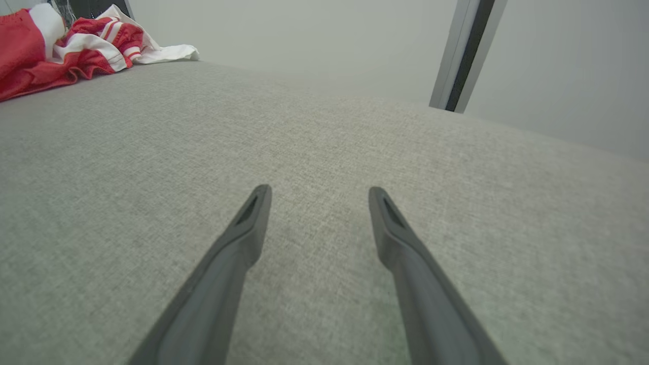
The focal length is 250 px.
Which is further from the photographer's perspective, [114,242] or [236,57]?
[236,57]

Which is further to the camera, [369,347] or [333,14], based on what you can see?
[333,14]

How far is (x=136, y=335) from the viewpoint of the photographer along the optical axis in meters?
0.080

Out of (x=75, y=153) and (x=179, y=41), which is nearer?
(x=75, y=153)

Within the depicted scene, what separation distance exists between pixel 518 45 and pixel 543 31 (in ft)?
0.120

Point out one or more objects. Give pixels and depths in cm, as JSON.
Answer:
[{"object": "bare grey cushion", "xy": [324, 126], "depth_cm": 19.9}]

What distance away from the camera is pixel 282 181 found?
0.142 metres

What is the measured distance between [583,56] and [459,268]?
20.10 inches

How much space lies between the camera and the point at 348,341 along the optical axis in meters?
0.080

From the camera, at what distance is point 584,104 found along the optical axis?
405mm

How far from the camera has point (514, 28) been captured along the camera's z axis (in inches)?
15.81

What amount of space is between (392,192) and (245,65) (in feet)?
2.325

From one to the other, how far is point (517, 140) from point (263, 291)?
0.744 feet

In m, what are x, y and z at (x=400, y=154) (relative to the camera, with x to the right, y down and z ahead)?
(0.052, -0.017, 0.169)

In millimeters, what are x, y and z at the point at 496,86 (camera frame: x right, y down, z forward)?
(327, -177, 460)

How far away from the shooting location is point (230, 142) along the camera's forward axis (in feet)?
0.571

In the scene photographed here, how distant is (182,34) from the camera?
76.1cm

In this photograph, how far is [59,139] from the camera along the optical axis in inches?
6.90
